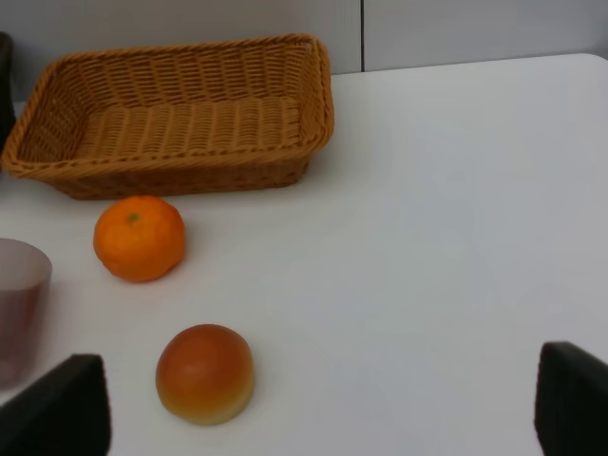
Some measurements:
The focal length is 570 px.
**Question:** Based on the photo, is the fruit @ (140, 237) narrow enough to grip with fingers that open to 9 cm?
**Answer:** Yes.

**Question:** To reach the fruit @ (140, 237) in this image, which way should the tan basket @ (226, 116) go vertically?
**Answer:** down

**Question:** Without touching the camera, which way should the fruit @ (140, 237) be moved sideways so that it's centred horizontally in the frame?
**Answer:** right

